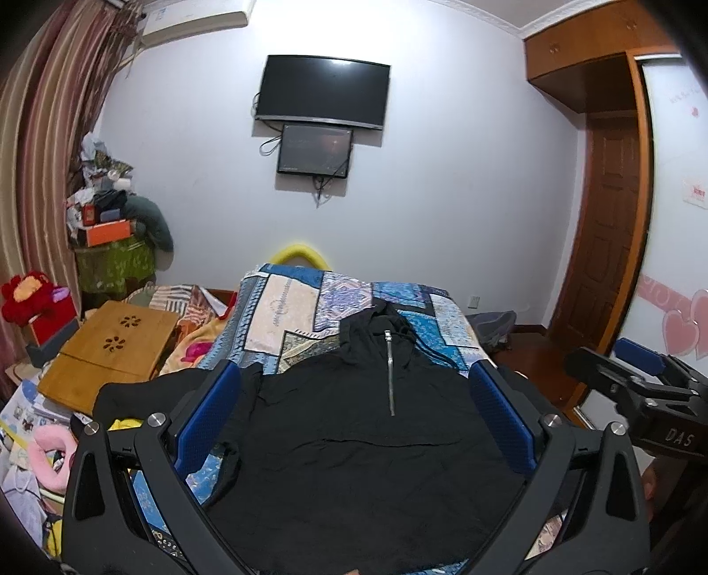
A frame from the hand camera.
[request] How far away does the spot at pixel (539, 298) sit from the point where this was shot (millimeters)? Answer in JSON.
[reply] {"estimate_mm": 1963}
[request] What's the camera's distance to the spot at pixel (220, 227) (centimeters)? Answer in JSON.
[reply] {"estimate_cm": 148.8}
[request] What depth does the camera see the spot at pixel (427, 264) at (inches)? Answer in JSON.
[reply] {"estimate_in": 68.3}
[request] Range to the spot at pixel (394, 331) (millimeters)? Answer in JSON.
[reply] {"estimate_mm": 645}
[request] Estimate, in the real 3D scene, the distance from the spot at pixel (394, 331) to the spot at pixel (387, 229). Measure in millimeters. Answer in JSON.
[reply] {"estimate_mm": 1080}
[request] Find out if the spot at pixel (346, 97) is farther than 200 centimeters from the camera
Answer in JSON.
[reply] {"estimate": false}
